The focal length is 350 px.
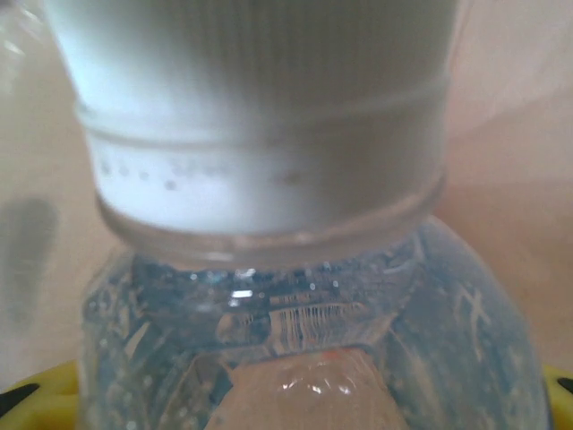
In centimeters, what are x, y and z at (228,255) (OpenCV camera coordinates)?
(-2.8, 1.8, 16.0)

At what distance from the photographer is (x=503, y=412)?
0.199 ft

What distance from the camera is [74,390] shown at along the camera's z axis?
6.2 cm

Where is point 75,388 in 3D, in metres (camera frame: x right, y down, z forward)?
(-0.039, 0.031, 0.062)

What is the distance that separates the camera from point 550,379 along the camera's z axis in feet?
0.214

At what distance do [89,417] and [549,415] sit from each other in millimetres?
76

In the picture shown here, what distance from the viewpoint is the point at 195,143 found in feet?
0.432

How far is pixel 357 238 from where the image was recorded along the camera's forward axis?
0.568 feet

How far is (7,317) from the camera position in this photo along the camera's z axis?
4.78 inches

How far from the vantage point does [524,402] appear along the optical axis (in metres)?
0.060

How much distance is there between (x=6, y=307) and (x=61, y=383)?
0.081 m

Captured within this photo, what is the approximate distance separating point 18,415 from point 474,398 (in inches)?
2.94

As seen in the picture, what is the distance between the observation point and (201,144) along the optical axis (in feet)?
0.434
